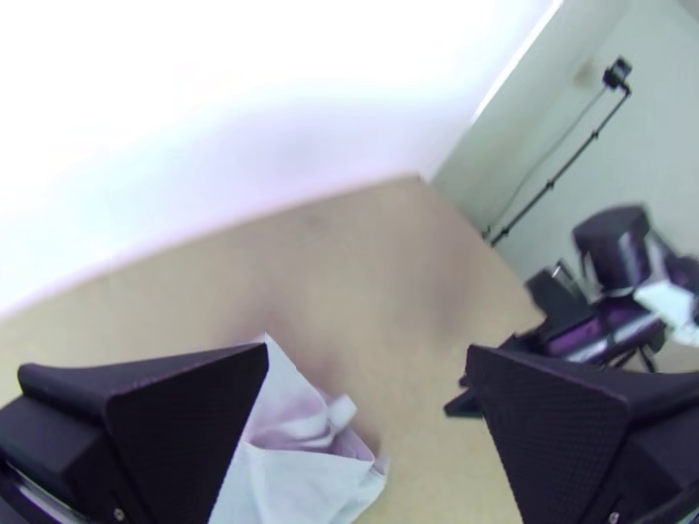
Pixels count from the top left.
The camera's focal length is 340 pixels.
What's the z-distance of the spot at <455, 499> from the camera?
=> 29.8 centimeters
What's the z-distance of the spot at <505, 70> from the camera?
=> 66.6 centimeters
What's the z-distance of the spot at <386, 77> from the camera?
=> 42.9 centimeters
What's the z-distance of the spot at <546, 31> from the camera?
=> 61.7 centimeters
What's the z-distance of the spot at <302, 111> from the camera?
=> 38.0 centimeters
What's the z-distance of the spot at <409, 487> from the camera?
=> 29.3 centimeters
